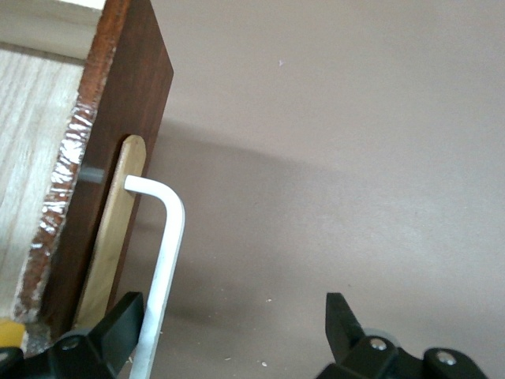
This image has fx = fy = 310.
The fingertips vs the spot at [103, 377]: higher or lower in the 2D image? higher
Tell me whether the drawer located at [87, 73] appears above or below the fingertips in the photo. above
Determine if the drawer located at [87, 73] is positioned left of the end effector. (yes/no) yes
